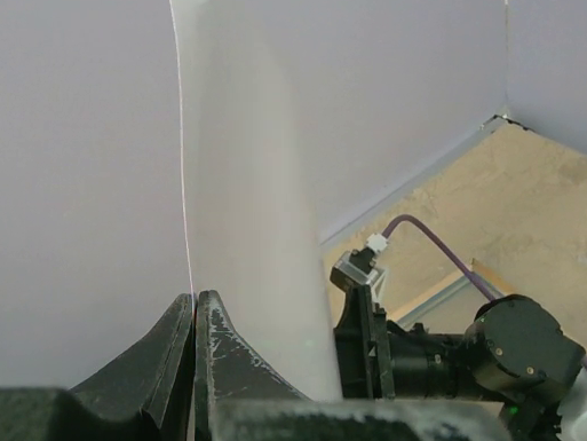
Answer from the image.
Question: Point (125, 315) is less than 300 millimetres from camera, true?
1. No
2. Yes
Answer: 1

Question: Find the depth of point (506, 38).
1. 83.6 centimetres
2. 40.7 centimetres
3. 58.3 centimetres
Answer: 1

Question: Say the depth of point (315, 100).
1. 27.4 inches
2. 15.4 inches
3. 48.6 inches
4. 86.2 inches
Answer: 1

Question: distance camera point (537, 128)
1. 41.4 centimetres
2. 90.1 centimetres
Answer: 2

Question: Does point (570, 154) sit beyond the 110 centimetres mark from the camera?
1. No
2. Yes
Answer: 1

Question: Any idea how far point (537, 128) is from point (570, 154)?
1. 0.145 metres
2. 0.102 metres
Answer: 2

